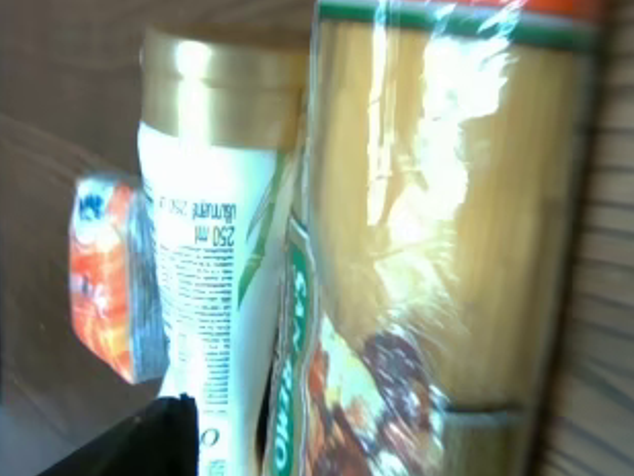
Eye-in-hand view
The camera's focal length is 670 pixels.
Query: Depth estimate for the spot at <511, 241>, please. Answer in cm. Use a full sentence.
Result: The range from the camera to the spot at <511, 241> is 13cm.
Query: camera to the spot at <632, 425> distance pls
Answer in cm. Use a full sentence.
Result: Seen from the camera, the spot at <632, 425> lies at a depth of 13cm.
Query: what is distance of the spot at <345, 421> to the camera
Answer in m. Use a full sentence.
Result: The estimated depth of the spot at <345, 421> from the camera is 0.15m.
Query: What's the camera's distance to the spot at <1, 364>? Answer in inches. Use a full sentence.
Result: Along the camera's viewing axis, the spot at <1, 364> is 20in out.
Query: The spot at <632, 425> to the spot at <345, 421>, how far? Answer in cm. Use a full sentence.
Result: Going straight from the spot at <632, 425> to the spot at <345, 421> covers 6cm.
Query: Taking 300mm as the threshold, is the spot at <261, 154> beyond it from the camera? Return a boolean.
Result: false
